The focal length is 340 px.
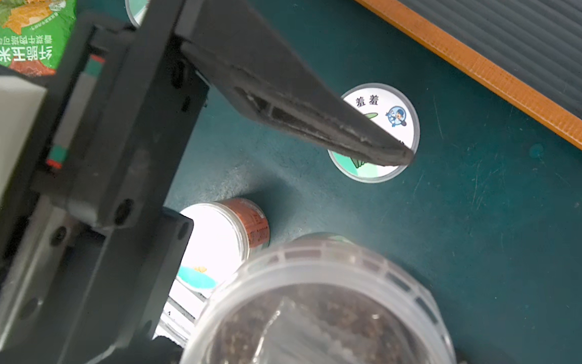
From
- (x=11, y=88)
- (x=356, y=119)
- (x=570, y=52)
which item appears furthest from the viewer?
(x=570, y=52)

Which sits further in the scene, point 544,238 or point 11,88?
point 544,238

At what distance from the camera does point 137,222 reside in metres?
0.12

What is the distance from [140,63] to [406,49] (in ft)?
1.14

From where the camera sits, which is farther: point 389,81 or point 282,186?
point 282,186

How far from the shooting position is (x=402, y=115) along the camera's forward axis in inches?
11.63

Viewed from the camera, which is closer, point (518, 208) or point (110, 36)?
point (110, 36)

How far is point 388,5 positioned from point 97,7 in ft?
1.27

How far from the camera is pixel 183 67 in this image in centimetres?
10.6

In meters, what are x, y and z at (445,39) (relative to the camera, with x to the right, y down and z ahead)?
(0.159, -0.136, 0.340)

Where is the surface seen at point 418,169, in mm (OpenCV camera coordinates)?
(144, -13, 375)

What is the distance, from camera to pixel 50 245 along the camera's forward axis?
0.10 meters

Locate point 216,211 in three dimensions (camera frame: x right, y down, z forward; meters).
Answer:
(-0.073, 0.027, 0.341)

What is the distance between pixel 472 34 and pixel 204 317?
39.5 centimetres

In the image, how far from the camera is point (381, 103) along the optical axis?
0.986 feet

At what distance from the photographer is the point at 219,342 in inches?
3.24

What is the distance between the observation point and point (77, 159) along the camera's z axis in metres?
0.10

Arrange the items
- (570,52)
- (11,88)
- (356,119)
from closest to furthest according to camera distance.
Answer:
(11,88)
(356,119)
(570,52)

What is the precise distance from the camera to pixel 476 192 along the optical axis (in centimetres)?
36.1

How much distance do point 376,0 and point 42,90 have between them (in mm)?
360

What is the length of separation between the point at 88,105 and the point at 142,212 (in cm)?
3.6

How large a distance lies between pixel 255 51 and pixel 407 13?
1.082ft

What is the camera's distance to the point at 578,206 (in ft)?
1.11
